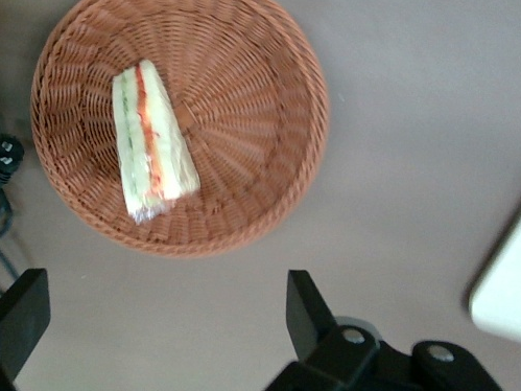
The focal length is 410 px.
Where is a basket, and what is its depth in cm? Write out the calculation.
Position in the image: (283, 97)
Endpoints: (40, 158), (318, 65)
Size in the image = sqrt((318 - 40)**2 + (158 - 65)**2) = 293 px
True size ~ 29.1 cm
Depth = focal length * true size / size in the image = 410 * 29.1 / 293 = 40.7 cm
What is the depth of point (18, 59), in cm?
43.8
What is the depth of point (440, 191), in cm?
46.5
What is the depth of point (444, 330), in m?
0.521
